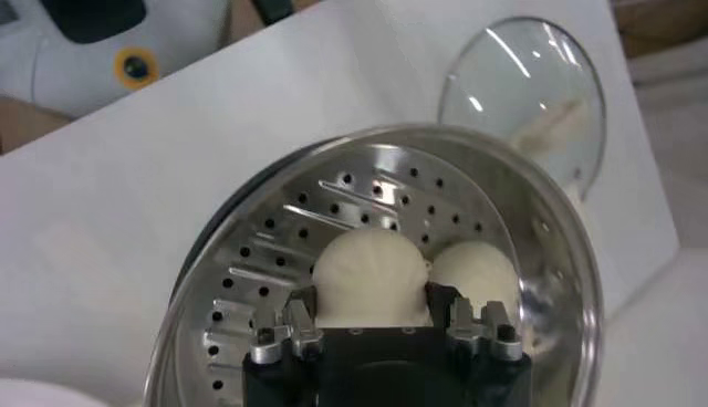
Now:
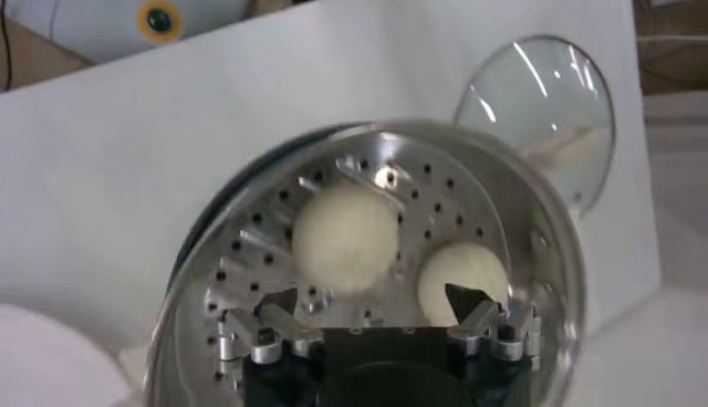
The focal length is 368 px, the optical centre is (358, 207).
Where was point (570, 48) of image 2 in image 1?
[544, 25]
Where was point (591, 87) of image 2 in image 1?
[573, 61]
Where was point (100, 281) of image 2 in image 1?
[104, 337]
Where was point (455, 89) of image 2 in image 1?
[433, 85]
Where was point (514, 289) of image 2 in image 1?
[525, 279]
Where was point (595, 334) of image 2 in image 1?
[619, 311]
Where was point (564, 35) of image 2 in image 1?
[536, 14]
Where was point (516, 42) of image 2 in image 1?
[488, 28]
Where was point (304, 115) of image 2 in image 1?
[285, 136]
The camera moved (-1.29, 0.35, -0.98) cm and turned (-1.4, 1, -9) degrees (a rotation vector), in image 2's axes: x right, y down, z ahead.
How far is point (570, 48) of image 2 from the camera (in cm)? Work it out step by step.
Match in image 1: (544, 25)
Lens distortion: small
Without the rotation = (544, 25) rotated by (1.4, -1, 9) degrees = (565, 47)
Parallax in x = 565 − 570 = -5 px, too small to triangulate
Estimated depth ≈ 50.1 cm
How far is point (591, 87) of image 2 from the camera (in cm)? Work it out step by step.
Match in image 1: (573, 61)
Lens distortion: small
Without the rotation = (573, 61) rotated by (1.4, -1, 9) degrees = (587, 87)
Parallax in x = 587 − 591 = -4 px, too small to triangulate
Estimated depth ≈ 52.2 cm
